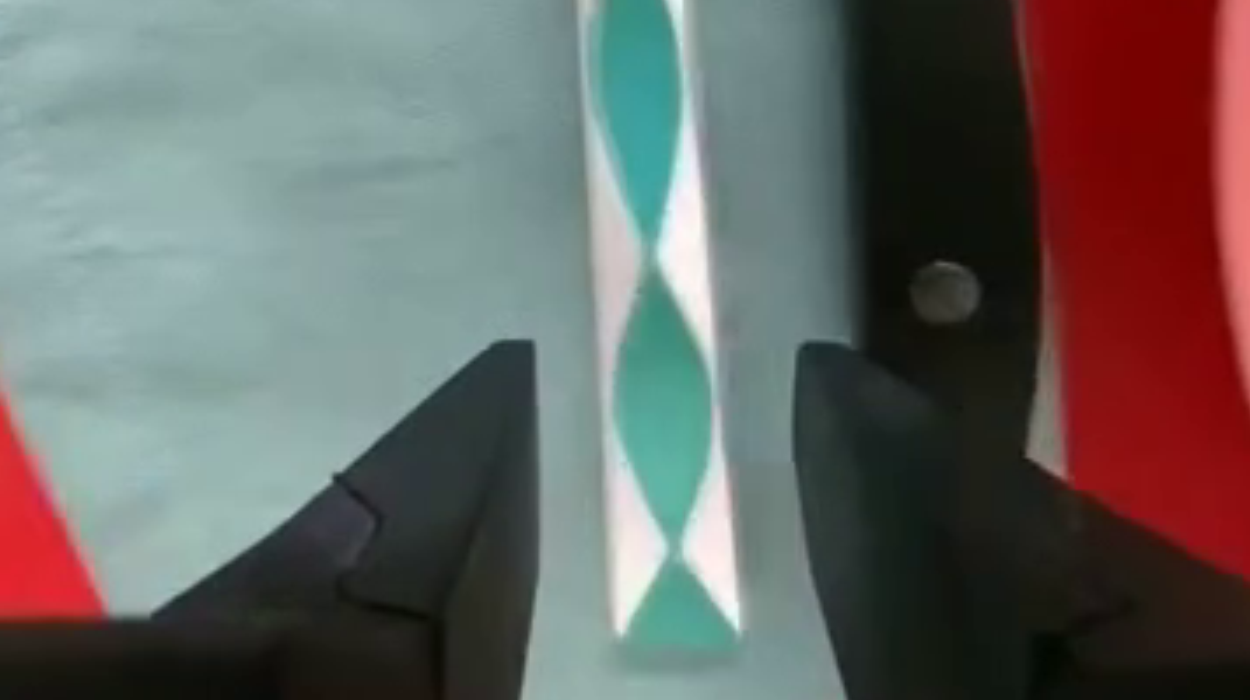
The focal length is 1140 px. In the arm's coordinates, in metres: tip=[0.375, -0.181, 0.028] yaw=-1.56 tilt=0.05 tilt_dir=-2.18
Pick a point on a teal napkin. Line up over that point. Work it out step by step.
Teal napkin: at (183, 22)
Where the gripper would land: (671, 345)
Gap right in the image ≈ -0.051 m
Gap up in the image ≈ 0.034 m
Image right, in the arm's axes = (cos(yaw), sin(yaw)) = (cos(-1.56), sin(-1.56)) = (0.011, -1.000)
Image up, in the arm's axes = (-sin(yaw), cos(yaw)) = (1.000, 0.011)
Move = gap right × image right + gap up × image up = -0.051 × (0.011, -1.000) + 0.034 × (1.000, 0.011) = (0.033, 0.051) m
Goal = tip + move = (0.375, -0.181) + (0.033, 0.051) = (0.408, -0.130) m
Length of the move = √(0.033² + 0.051²) = 0.061 m
Lined up already (within 0.02 m)? 0.061 ≥ 0.02, so no
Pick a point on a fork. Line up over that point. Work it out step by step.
Fork: at (635, 92)
Where the gripper would land: (671, 345)
Gap right in the image ≈ -0.005 m
Gap up in the image ≈ 0.028 m
Image right, in the arm's axes = (cos(yaw), sin(yaw)) = (cos(-1.56), sin(-1.56)) = (0.011, -1.000)
Image up, in the arm's axes = (-sin(yaw), cos(yaw)) = (1.000, 0.011)
Move = gap right × image right + gap up × image up = -0.005 × (0.011, -1.000) + 0.028 × (1.000, 0.011) = (0.028, 0.005) m
Goal = tip + move = (0.375, -0.181) + (0.028, 0.005) = (0.403, -0.176) m
Length of the move = √(0.028² + 0.005²) = 0.028 m
Lined up already (within 0.02 m)? 0.028 ≥ 0.02, so no
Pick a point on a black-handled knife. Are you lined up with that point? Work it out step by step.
Black-handled knife: at (943, 92)
Where the gripper would land: (671, 345)
Gap right in the image ≈ 0.023 m
Gap up in the image ≈ 0.030 m
Image right, in the arm's axes = (cos(yaw), sin(yaw)) = (cos(-1.56), sin(-1.56)) = (0.011, -1.000)
Image up, in the arm's axes = (-sin(yaw), cos(yaw)) = (1.000, 0.011)
Move = gap right × image right + gap up × image up = 0.023 × (0.011, -1.000) + 0.030 × (1.000, 0.011) = (0.030, -0.023) m
Goal = tip + move = (0.375, -0.181) + (0.030, -0.023) = (0.405, -0.204) m
Length of the move = √(0.030² + (-0.023)²) = 0.038 m
Lined up (within 0.02 m)? 0.038 ≥ 0.02, so no
